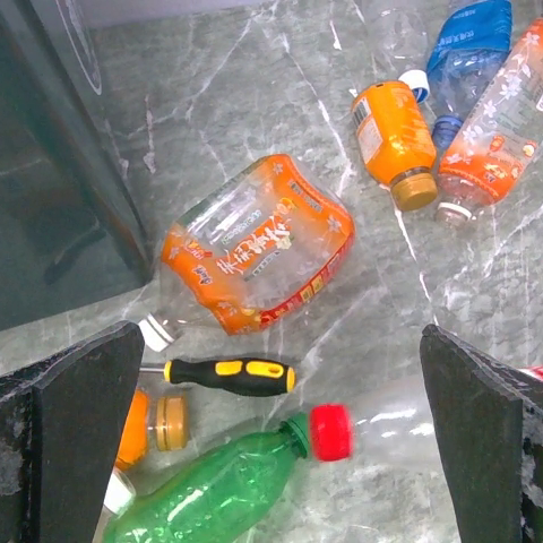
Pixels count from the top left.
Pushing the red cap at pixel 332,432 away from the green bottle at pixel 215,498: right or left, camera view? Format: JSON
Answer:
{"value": "right"}
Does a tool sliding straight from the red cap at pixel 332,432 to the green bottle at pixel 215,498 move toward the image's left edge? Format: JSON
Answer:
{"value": "yes"}
